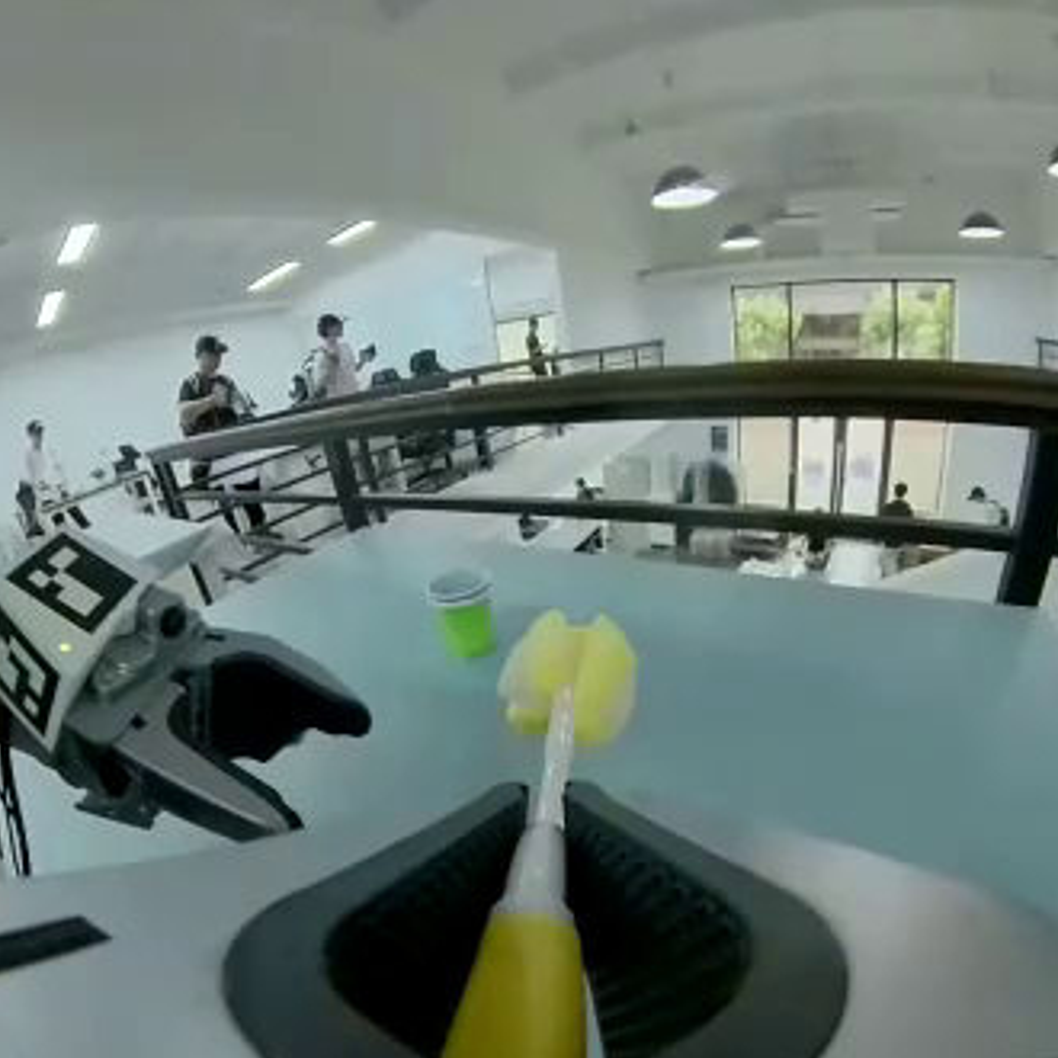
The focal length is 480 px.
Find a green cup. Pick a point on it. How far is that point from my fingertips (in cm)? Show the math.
Where the fingertips would meet: pixel (511, 776), depth ≈ 10.7 cm
Green cup: pixel (460, 597), depth ≈ 51.6 cm
Forward = object depth − fingertip depth = 51.6 − 10.7 = 40.9 cm
Right of the fingertips ≈ -8.1 cm
Down from the fingertips ≈ 0.0 cm
Total distance = √(forward² + right² + down²) = √(40.9² + (-8.1)² + 0.0²) = 41.7 cm
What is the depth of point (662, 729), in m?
0.412
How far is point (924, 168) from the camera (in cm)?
357.4
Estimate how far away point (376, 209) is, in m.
3.215
